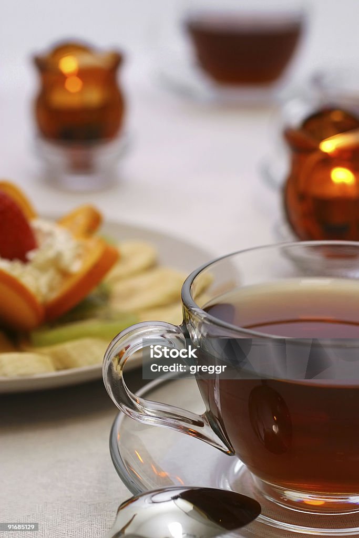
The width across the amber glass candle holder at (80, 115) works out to 60 mm.
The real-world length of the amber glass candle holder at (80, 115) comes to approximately 98 mm.
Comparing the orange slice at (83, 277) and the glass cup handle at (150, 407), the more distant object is the orange slice.
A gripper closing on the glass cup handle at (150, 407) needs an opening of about 34 mm.
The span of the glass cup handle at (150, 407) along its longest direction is 61 mm.
